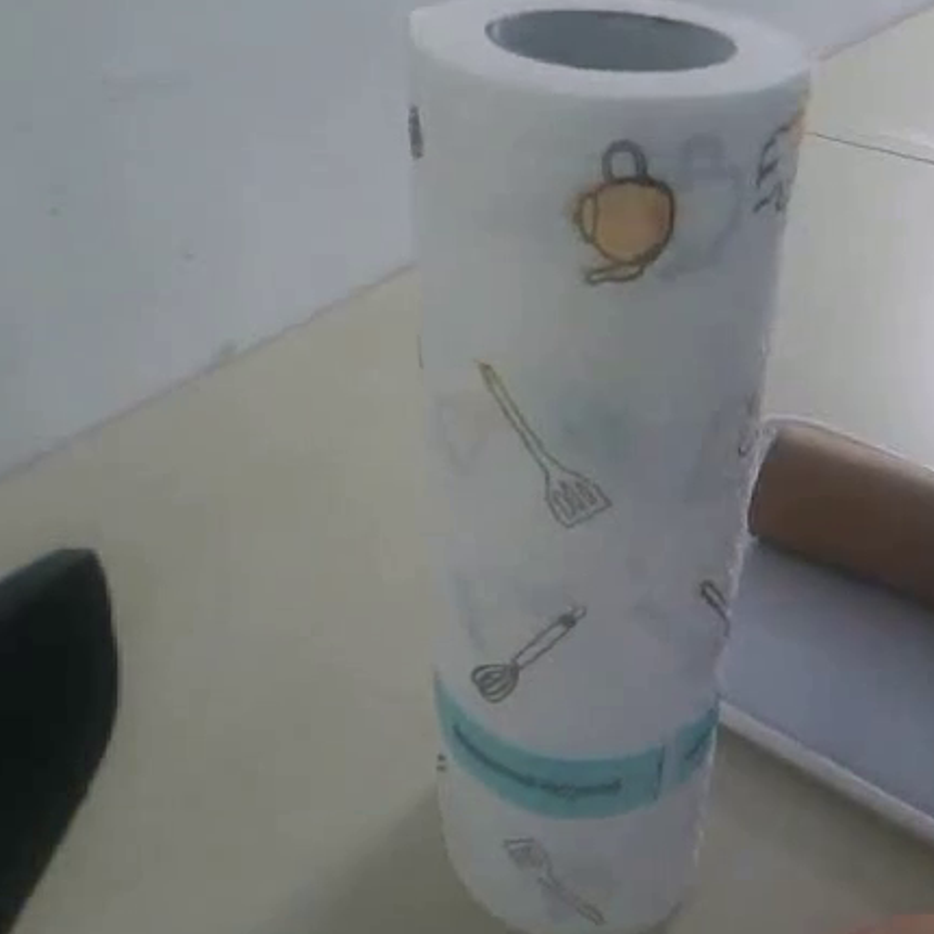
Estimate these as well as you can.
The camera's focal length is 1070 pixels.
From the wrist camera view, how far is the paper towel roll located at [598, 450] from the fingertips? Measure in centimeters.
9.6 centimeters

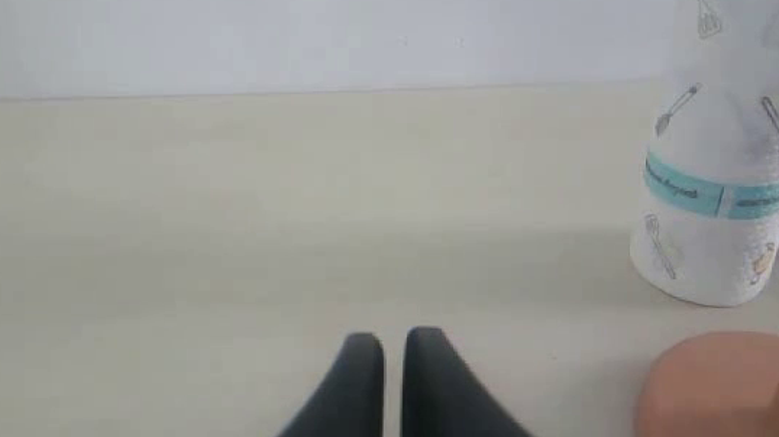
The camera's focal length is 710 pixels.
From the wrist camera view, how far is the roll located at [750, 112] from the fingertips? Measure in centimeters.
30.4 centimeters

